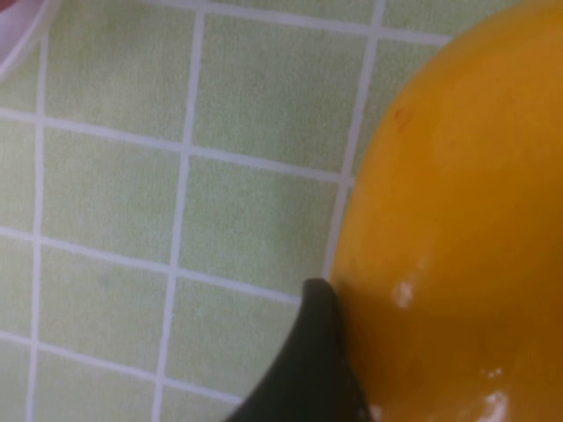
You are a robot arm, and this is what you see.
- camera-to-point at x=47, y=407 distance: 21.8 cm
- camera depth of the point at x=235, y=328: 19.6 cm
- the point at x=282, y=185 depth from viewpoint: 17.7 cm
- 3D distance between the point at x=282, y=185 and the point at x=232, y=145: 2.2 cm
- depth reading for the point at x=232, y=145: 18.1 cm
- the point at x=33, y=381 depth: 22.0 cm
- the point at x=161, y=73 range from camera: 18.0 cm
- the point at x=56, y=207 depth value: 20.0 cm
